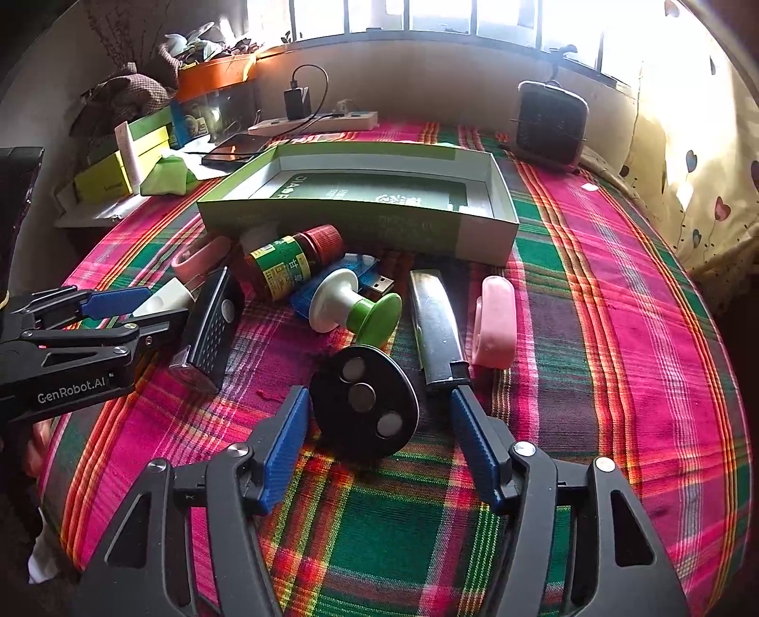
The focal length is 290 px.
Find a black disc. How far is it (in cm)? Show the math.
Location: (365, 408)
Opposite edges: (341, 350), (386, 456)
Apparent span = √((386 - 341)² + (456 - 350)²) = 115 px
True span ≈ 4.5 cm
Distance = focal length · true span / apparent span = 290 · 4.5 / 115 = 11.3 cm
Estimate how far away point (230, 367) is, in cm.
13.6
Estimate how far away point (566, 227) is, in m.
0.225
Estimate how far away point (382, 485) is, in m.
0.100
